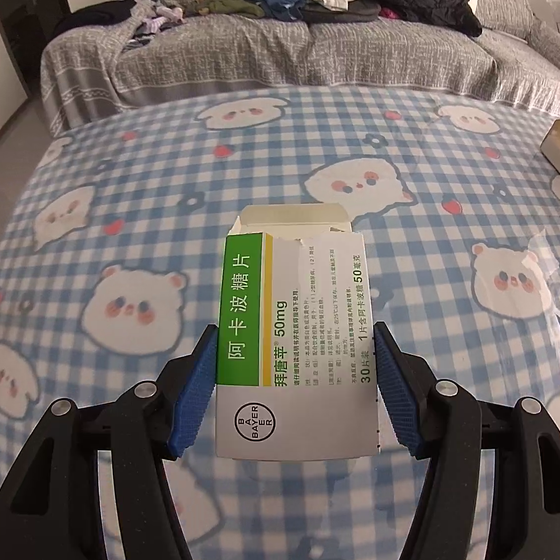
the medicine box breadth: 2 inches
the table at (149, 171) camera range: 12 inches
